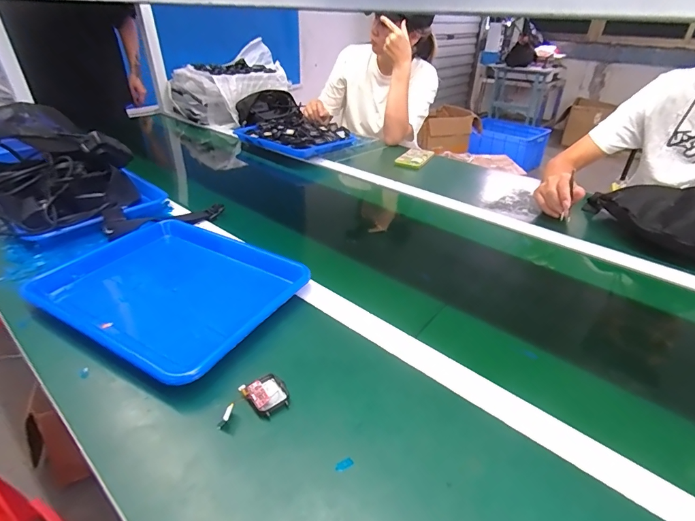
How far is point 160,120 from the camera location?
1471 millimetres

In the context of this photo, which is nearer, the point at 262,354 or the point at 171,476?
the point at 171,476

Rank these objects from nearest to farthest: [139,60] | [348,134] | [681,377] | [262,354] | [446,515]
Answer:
[446,515] < [262,354] < [681,377] < [348,134] < [139,60]

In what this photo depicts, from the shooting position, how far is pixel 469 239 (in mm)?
1367

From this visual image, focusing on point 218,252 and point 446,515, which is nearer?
point 446,515

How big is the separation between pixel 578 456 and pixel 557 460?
2.1cm

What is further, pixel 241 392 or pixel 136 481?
pixel 241 392

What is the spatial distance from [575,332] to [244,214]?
100.2 centimetres

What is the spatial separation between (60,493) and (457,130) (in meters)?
2.52

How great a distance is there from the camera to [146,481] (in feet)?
1.17

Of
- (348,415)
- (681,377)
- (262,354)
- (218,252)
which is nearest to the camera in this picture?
(348,415)

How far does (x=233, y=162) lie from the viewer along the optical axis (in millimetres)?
1384

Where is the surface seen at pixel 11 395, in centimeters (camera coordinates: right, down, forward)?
(-102.8, 41.3, 120.9)

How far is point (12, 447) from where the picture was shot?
108.5 centimetres

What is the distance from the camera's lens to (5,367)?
132.4 centimetres

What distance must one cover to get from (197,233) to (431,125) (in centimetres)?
213.3

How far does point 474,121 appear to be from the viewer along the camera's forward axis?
256.0 cm

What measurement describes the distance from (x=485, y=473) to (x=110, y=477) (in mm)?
346

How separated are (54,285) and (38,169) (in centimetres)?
28.4

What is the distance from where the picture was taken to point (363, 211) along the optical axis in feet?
4.52

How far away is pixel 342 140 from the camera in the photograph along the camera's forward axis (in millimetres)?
1100

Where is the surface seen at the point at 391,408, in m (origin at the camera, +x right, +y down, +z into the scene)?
(0.048, 0.160, 0.416)

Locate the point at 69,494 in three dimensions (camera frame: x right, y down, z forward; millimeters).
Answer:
(-700, 588, 992)
